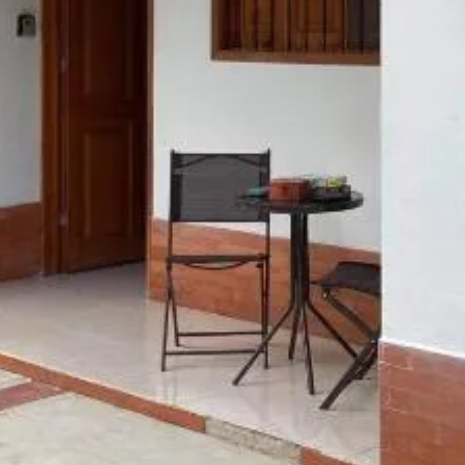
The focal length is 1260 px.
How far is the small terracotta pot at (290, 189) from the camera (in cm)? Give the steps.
Opposite edges: (268, 191), (312, 190)
True span ≈ 20.2 cm
Apparent span = √((312 − 268)² + (191 − 190)²) = 44 px
Depth = focal length × true span / apparent span = 1260 × 20.2 / 44 = 578.5 cm
